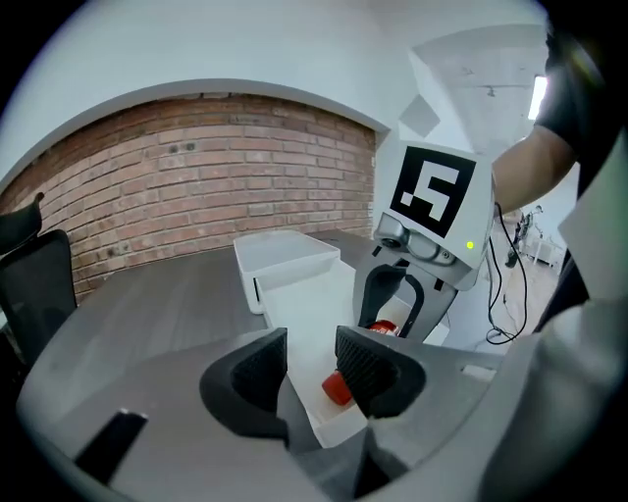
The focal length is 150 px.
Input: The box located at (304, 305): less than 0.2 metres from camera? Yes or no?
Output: no
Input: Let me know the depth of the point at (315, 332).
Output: roughly 0.211 metres
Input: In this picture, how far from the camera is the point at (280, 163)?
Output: roughly 0.638 metres
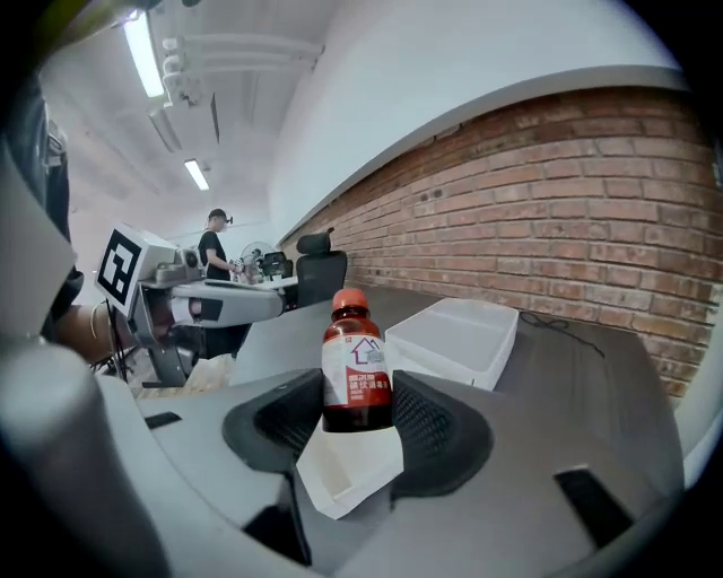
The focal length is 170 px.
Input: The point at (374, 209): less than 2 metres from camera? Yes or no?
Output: yes
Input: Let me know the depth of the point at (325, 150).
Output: roughly 1.044 metres
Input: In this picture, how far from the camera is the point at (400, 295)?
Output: roughly 0.859 metres
